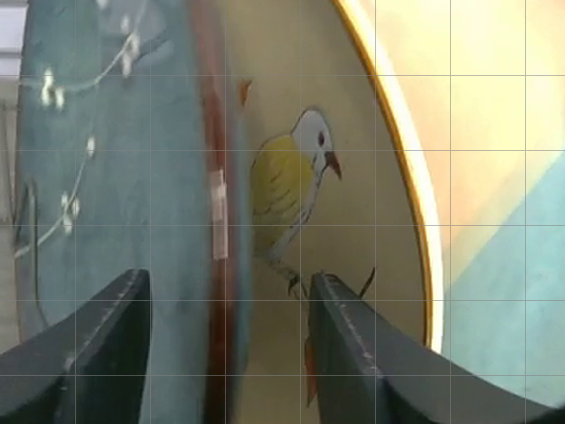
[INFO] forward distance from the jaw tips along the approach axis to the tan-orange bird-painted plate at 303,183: 0.036 m.
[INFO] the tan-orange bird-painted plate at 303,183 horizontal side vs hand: Right.
